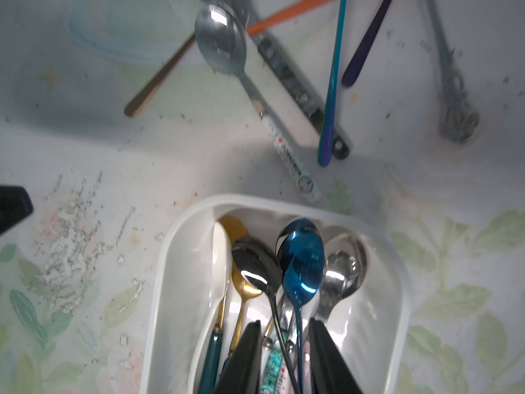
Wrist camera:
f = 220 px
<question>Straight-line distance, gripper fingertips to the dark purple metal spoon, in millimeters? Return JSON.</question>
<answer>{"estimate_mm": 193}</answer>
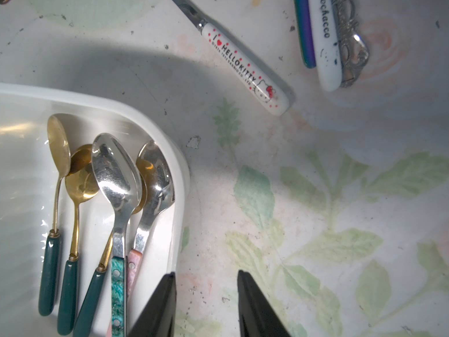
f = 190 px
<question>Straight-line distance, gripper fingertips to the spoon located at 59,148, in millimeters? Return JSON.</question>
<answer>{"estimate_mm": 143}</answer>
